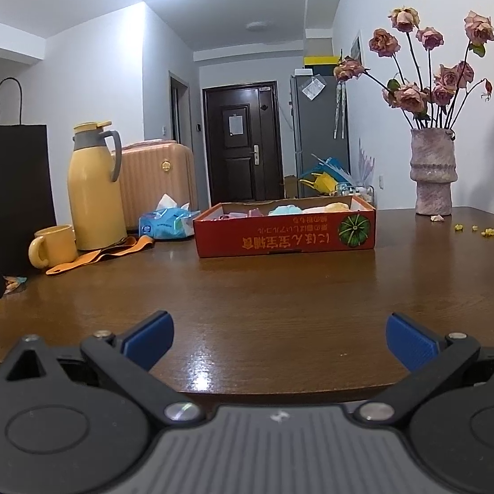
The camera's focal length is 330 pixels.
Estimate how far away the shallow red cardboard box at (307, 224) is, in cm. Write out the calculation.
Real span ≈ 32.0 cm
Edges: (194, 230), (375, 221)
Span in pixels = √((375 - 194)² + (230 - 221)²) = 181 px
Depth = focal length × real span / span in pixels = 330 × 32.0 / 181 = 58.3 cm
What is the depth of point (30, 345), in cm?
6.6
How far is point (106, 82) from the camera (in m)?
2.702
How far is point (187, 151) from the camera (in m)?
0.890
